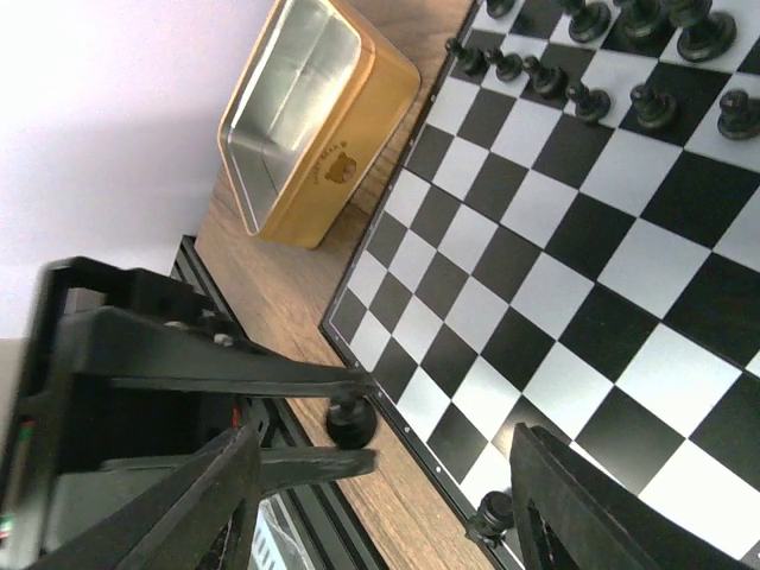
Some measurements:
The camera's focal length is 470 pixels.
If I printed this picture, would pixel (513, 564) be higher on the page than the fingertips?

No.

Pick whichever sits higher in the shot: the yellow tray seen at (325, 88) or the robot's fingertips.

The yellow tray seen at (325, 88).

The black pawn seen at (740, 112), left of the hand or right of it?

Right.

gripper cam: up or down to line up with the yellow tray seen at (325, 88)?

Up.

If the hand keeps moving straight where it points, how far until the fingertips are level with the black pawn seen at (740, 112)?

105 mm.

